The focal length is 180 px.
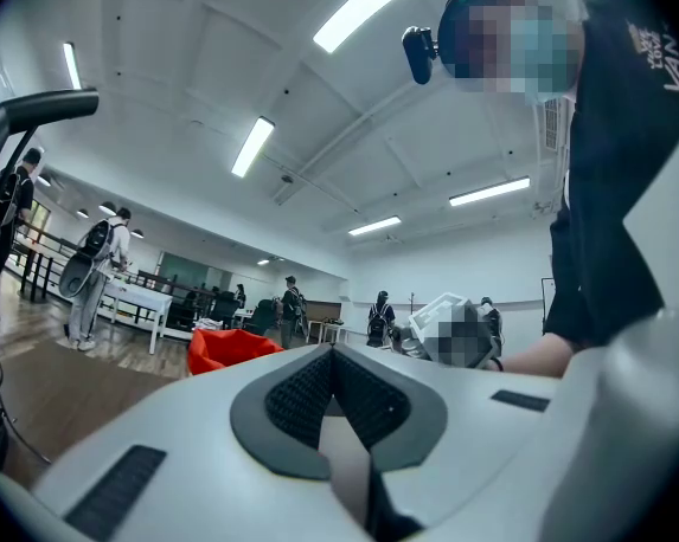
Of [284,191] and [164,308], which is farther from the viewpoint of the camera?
[284,191]

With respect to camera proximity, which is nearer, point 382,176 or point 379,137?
point 379,137

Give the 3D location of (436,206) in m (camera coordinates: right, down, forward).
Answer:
(1.951, -1.251, 3.209)

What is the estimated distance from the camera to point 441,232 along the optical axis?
12.522 feet

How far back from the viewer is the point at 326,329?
15.991 feet

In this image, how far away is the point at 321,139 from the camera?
2384mm

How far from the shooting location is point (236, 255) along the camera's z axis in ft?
15.386

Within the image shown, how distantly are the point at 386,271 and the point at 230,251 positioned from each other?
440.1cm

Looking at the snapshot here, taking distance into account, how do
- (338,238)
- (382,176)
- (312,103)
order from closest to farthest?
(312,103), (382,176), (338,238)

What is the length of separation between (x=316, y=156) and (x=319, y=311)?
14.041 ft

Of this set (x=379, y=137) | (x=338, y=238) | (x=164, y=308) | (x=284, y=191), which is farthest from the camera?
(x=338, y=238)

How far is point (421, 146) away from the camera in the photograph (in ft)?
7.258

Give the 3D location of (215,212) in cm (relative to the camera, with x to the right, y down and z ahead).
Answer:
(-253.9, -117.1, 304.3)

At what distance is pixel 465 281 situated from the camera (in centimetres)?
327.2

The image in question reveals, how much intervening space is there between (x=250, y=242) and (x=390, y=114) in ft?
11.371

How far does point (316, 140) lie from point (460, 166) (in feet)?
7.856

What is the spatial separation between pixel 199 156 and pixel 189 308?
10.817ft

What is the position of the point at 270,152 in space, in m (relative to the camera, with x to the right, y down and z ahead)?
(-1.209, -2.118, 2.642)

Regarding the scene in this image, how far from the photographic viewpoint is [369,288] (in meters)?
4.841

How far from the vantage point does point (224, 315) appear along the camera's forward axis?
2.460 m

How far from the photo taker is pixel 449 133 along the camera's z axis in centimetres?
189.1

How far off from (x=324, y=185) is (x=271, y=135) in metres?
1.373

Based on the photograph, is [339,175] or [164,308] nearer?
[164,308]
